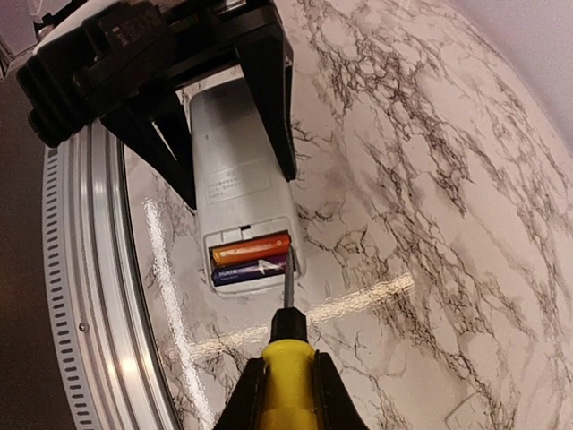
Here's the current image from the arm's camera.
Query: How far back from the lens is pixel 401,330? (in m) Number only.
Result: 0.292
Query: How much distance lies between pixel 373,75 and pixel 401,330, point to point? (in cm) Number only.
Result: 34.8
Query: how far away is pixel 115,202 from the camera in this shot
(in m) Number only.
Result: 0.338
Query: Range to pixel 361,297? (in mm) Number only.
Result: 304
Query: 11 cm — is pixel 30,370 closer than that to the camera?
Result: No.
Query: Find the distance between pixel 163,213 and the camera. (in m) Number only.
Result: 0.334
